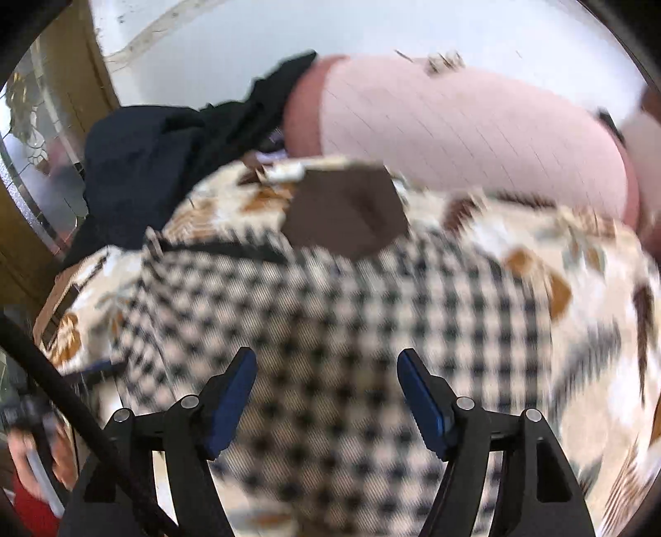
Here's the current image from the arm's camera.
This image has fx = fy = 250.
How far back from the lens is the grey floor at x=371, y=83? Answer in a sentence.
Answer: I don't see any grey floor in this image.
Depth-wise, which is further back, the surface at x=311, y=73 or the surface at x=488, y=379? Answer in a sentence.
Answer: Out of the surface at x=311, y=73 and the surface at x=488, y=379, the one further from the camera is the surface at x=311, y=73.
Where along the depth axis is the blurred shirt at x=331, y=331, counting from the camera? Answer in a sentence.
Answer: The blurred shirt at x=331, y=331 is at a depth of 223 mm.
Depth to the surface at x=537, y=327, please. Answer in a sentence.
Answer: From where the picture was taken, the surface at x=537, y=327 is about 192 mm away.
